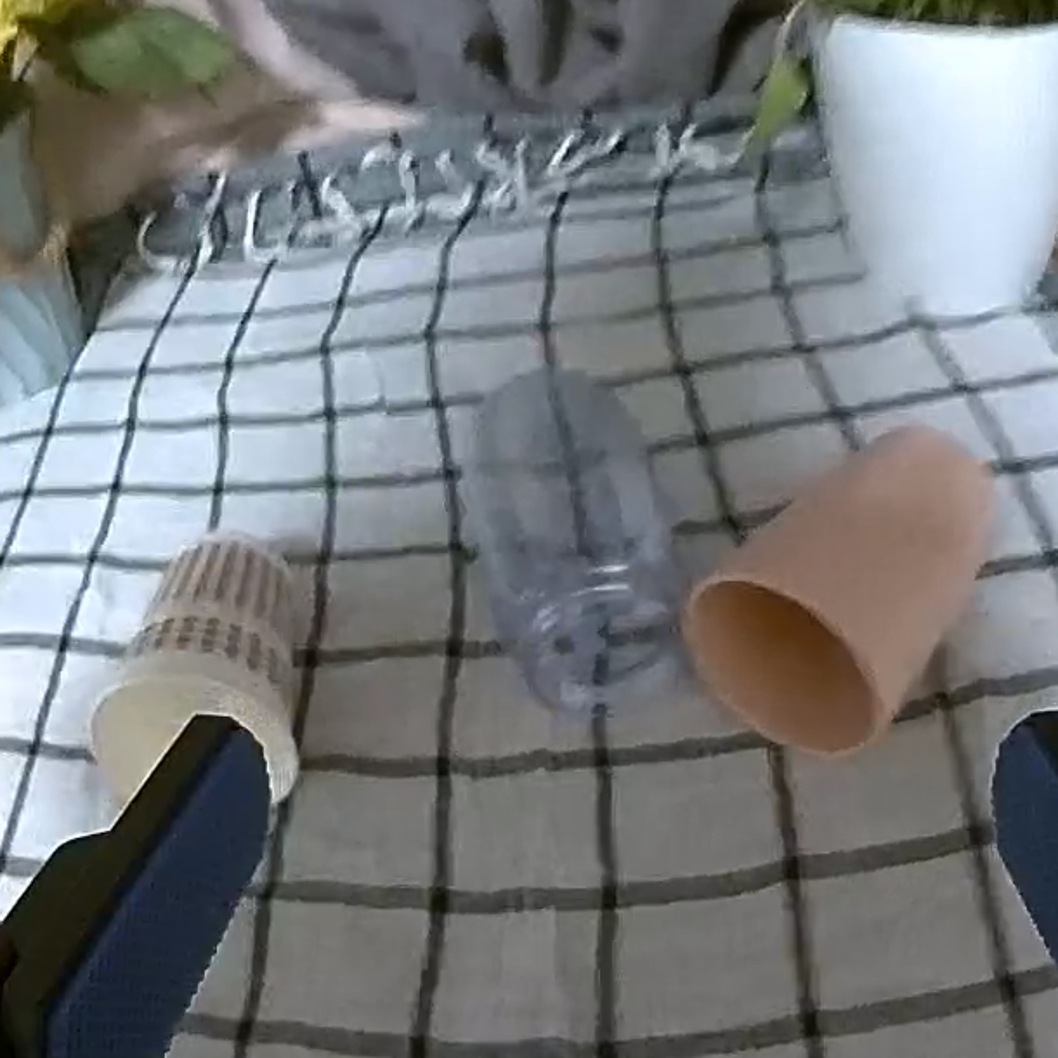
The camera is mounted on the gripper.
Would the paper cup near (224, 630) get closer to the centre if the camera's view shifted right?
no
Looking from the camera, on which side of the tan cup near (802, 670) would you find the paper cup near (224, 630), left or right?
left
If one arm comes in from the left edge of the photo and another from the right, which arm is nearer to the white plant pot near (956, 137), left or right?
right
